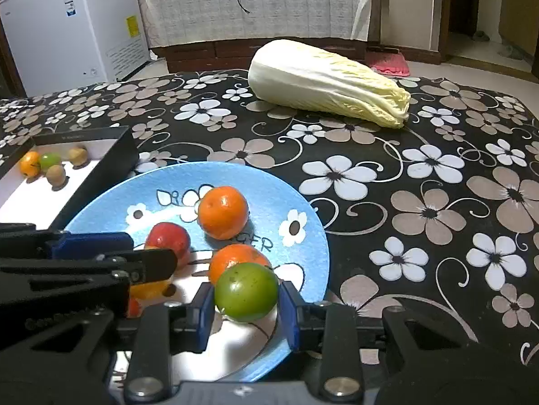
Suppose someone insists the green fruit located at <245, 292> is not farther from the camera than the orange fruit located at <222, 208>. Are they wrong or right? right
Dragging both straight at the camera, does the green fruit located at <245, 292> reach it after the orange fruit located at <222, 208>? no
